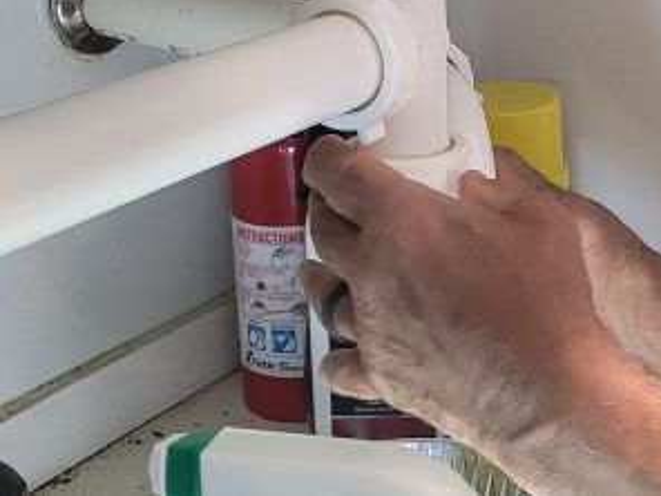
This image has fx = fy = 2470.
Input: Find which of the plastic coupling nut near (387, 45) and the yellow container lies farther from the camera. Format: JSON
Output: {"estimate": "yellow container"}
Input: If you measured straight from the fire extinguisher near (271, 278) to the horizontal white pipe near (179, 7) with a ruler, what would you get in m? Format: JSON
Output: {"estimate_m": 0.18}
